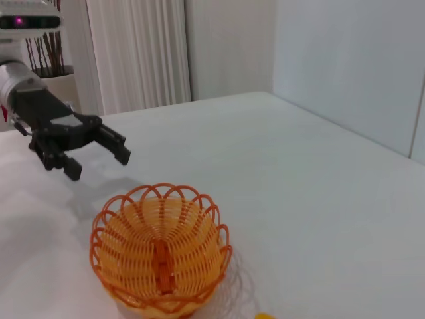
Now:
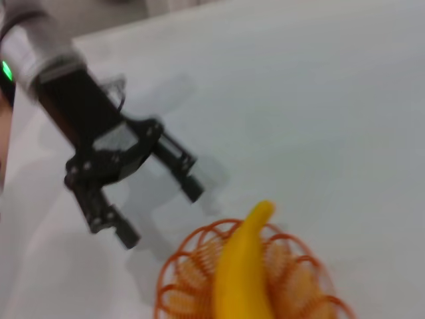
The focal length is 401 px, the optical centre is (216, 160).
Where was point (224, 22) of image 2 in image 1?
[160, 111]
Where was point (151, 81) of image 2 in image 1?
hidden
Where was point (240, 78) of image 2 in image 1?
[169, 136]
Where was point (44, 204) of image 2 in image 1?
[7, 201]
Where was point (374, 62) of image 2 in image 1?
[262, 128]
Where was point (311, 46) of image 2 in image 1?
[220, 122]
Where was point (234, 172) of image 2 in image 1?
[161, 179]
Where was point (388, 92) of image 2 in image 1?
[270, 141]
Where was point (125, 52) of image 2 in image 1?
hidden
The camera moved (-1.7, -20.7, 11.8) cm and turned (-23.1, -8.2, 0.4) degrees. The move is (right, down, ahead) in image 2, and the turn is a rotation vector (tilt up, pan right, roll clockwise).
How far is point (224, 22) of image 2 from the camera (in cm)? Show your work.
Match in image 1: (160, 111)
Lens distortion: small
Without the rotation = (160, 111) rotated by (23.1, 8.2, -0.4) degrees = (214, -71)
Shift in y = -71 - 22 = -93 px
Pixels from centre = -71 - 160 = -231 px
Depth = (focal length * move down - pixels from centre * move ahead) / shift = (401 * (-20.7) - (-231) * 11.8) / (-93) = (-8300.7 - (-2725.8)) / (-93) = -5574.9 / (-93) = 59.9 cm
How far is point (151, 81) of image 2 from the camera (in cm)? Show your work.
Match in image 1: hidden, so can't triangulate
Estimated depth: about 52.8 cm
